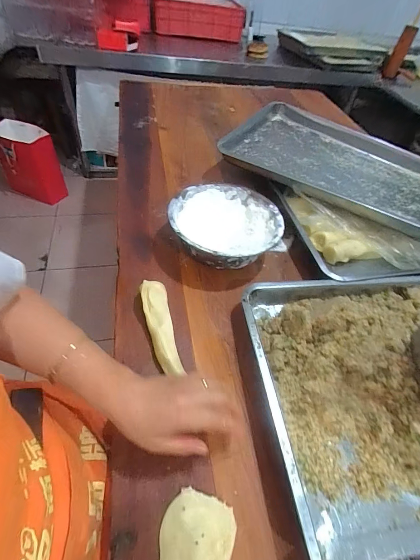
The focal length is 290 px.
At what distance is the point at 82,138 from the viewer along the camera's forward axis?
1767 mm

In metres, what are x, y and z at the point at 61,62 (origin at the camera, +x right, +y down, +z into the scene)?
(-0.757, -1.103, 1.478)

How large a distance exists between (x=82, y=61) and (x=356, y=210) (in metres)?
1.537

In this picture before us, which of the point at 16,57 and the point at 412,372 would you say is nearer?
the point at 412,372

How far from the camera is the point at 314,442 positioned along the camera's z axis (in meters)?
0.383

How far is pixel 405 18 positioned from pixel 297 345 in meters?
2.724

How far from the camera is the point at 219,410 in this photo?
13.35 inches

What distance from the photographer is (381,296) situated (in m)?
0.540

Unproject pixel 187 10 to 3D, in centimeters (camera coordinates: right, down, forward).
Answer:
(-11.9, -143.4, 154.5)

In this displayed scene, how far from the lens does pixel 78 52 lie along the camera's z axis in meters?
1.417

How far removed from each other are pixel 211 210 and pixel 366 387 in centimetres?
45.2

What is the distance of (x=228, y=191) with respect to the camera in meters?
0.656

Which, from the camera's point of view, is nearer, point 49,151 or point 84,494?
point 84,494

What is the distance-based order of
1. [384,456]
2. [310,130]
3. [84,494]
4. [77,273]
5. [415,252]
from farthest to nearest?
[77,273] → [310,130] → [415,252] → [384,456] → [84,494]

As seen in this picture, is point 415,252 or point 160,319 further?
point 415,252

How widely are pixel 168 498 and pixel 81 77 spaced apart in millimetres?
1818

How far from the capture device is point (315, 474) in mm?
358

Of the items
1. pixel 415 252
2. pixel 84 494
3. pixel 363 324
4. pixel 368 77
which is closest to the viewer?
pixel 84 494

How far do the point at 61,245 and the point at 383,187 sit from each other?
4.865 ft

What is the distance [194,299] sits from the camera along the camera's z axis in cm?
53.6

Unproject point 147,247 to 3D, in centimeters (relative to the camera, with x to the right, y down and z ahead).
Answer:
(-13.3, -6.8, 61.7)

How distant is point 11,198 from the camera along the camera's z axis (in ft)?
5.780

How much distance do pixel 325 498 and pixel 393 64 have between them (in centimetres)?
206.8
